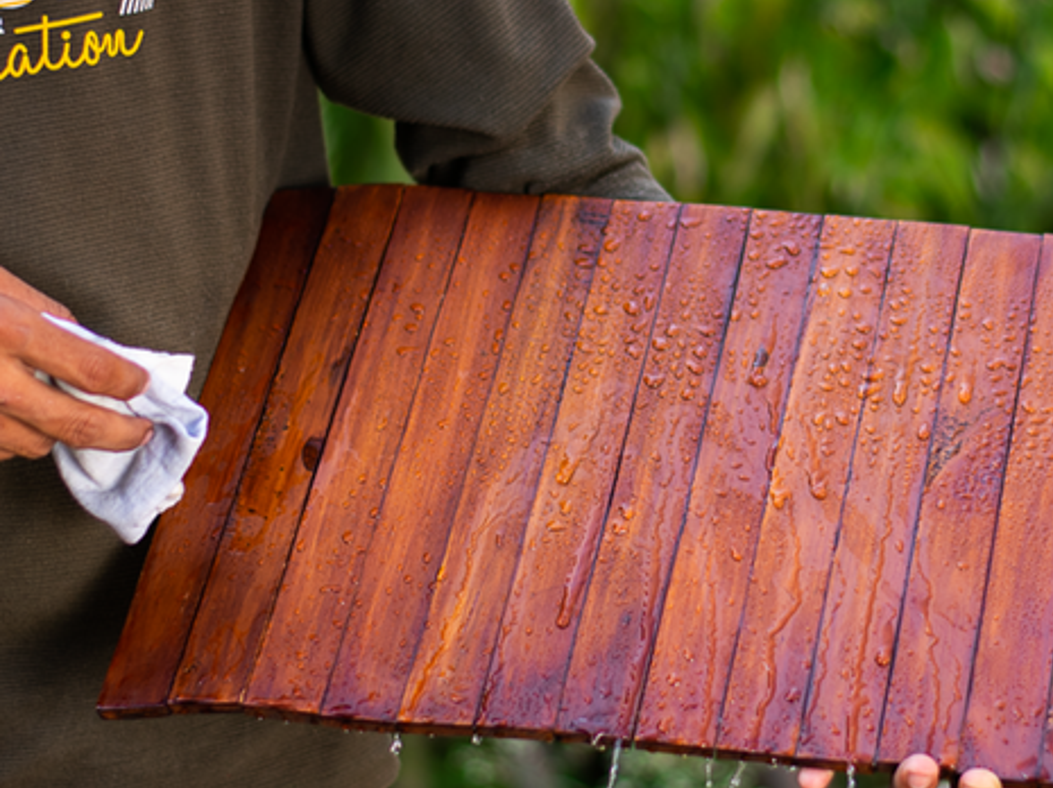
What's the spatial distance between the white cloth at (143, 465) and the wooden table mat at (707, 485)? ~0.227 m
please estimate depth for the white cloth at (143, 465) It's 0.947 m away.
